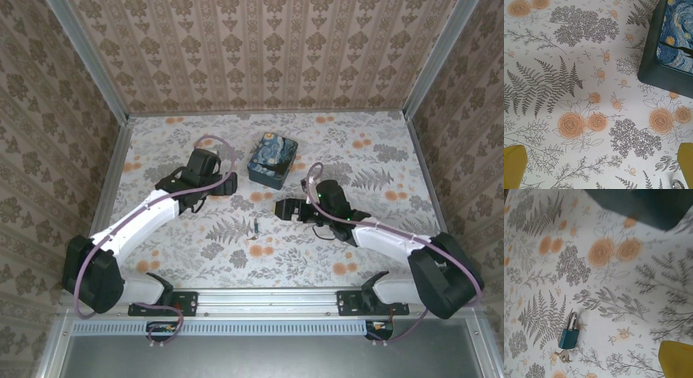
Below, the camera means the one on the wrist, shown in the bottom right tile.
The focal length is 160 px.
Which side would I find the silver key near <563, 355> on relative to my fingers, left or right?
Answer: left
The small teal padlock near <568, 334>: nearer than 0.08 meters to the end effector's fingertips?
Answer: nope
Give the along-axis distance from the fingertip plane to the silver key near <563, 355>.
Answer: about 84 millimeters
